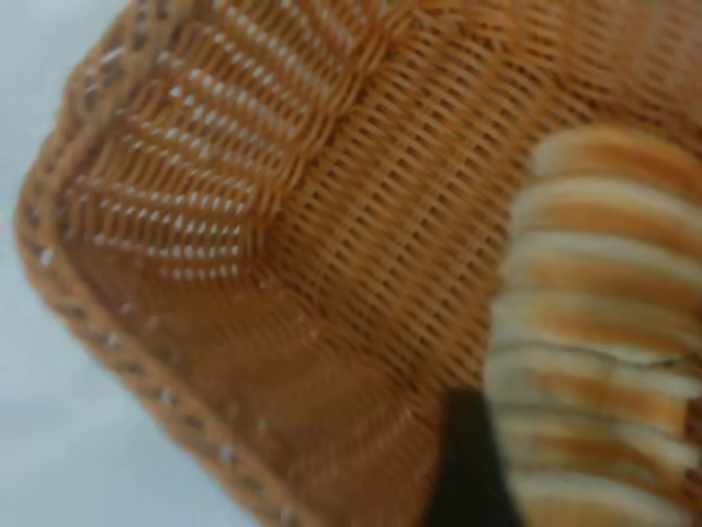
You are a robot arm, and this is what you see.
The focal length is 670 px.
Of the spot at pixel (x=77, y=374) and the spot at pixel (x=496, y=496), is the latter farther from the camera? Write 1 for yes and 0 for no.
0
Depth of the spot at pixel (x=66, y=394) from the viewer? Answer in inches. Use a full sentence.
The spot at pixel (x=66, y=394) sits 12.4 inches from the camera.
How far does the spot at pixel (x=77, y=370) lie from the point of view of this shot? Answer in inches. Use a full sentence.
The camera sees the spot at pixel (x=77, y=370) at a depth of 12.4 inches.
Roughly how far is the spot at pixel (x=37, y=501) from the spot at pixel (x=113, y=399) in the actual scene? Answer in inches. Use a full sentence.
The real-world distance between the spot at pixel (x=37, y=501) and the spot at pixel (x=113, y=399) is approximately 2.4 inches.
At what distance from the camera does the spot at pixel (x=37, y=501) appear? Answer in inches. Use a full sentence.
Measured from the camera, the spot at pixel (x=37, y=501) is 12.3 inches away.
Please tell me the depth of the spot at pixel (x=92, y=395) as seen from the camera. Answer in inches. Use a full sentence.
The spot at pixel (x=92, y=395) has a depth from the camera of 12.2 inches.
